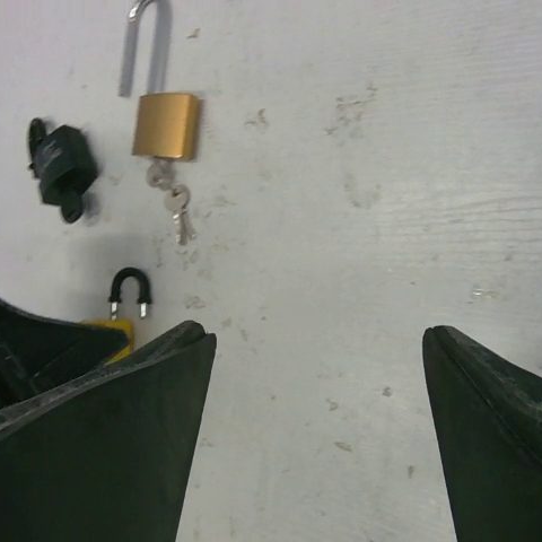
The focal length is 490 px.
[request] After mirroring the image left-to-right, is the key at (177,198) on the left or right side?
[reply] right
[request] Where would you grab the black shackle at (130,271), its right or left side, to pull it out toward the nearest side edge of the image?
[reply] left
